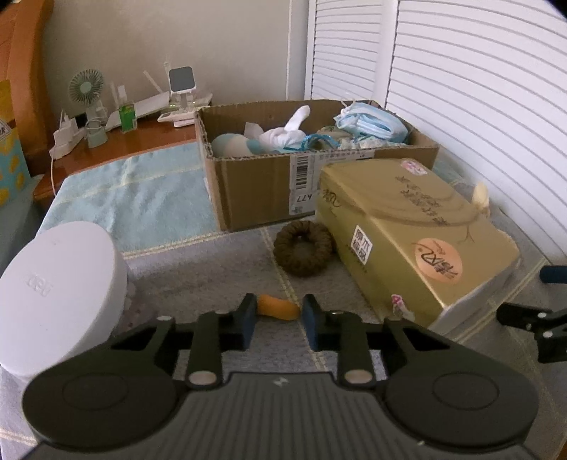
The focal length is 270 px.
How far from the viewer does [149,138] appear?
20.68 inches

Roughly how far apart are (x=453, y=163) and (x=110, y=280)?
0.450 metres

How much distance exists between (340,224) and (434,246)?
71mm

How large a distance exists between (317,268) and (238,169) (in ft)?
0.290

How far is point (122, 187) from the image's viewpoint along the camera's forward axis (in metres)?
0.273

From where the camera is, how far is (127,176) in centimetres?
29.3

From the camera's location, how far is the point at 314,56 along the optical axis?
715mm

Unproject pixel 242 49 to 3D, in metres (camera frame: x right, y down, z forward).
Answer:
(-0.127, -0.625, 0.706)

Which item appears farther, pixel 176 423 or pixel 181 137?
pixel 181 137

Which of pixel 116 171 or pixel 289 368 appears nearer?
pixel 289 368

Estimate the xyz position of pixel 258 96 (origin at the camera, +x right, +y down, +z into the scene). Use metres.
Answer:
(-0.079, -0.503, 0.843)

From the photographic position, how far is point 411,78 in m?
0.365

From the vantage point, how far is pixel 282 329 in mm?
158

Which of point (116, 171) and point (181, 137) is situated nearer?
point (116, 171)

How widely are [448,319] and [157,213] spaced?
9.93 inches

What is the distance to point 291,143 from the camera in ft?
0.789

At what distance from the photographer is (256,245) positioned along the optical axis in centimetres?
20.8
